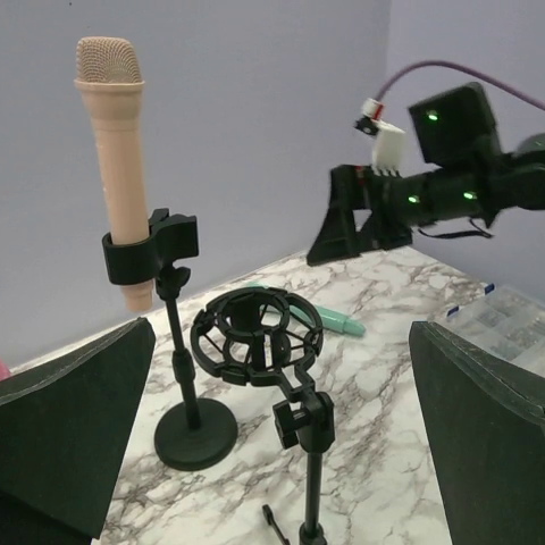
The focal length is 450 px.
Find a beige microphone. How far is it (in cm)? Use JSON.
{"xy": [109, 82], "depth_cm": 32.6}
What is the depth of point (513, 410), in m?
0.079
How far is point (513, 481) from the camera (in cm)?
7.9
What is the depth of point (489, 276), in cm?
94.8
